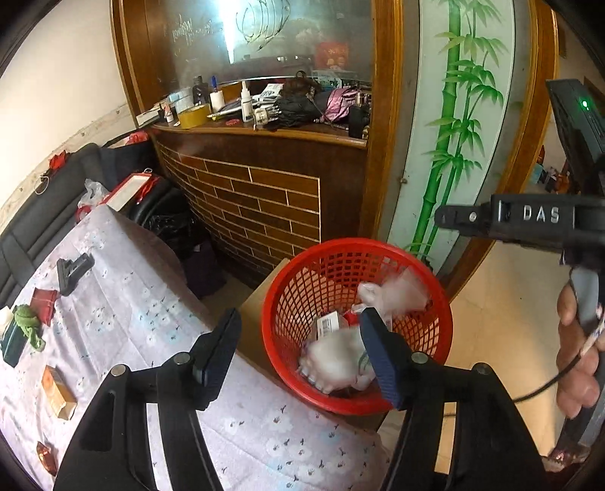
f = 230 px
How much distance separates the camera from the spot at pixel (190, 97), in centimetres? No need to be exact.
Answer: It's about 66 cm away.
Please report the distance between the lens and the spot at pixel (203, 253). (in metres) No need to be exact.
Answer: Looks like 0.98 m.
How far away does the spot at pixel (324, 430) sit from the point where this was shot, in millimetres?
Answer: 181 mm, roughly.
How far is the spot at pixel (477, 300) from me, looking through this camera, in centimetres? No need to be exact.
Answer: Somewhere near 100 cm.
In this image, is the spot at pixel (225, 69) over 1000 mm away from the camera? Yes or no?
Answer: no
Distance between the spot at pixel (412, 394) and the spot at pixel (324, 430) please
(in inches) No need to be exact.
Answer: Estimated: 7 in.
